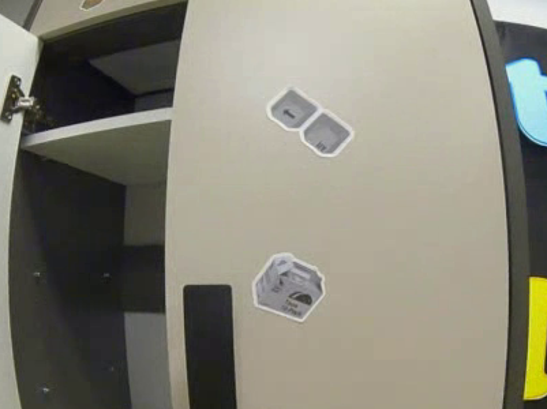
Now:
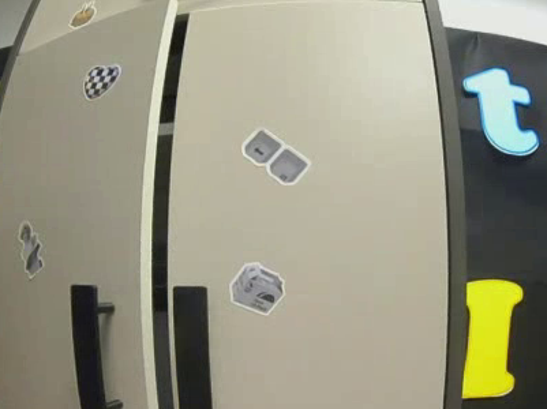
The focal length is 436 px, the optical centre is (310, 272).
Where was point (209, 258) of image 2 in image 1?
[236, 243]
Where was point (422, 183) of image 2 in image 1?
[473, 159]
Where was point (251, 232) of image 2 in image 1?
[284, 213]
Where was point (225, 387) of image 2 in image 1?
[252, 393]
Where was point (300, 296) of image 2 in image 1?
[339, 295]
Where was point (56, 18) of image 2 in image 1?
[67, 1]
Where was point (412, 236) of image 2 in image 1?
[465, 217]
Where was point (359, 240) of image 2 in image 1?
[407, 222]
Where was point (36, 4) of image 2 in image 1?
out of view
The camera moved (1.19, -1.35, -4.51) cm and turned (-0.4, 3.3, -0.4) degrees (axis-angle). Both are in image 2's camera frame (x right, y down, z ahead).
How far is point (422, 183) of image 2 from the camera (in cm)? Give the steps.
In image 1: (473, 159)
Lens distortion: too large to triangulate
Depth by eye ~ 36.2 cm
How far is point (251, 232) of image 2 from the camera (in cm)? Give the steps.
In image 1: (284, 213)
Lens distortion: too large to triangulate
Depth by eye ~ 35.2 cm
